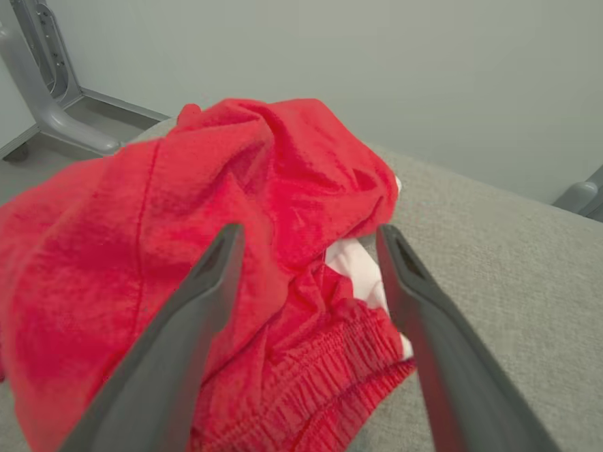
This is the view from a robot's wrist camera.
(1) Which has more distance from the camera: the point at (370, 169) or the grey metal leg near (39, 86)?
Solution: grey metal leg near (39, 86)
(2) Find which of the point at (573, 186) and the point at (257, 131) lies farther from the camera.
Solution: point at (573, 186)
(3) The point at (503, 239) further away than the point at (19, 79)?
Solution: No
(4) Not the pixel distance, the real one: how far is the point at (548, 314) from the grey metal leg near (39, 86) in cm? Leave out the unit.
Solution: 78
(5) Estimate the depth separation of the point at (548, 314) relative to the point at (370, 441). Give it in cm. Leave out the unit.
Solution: 5
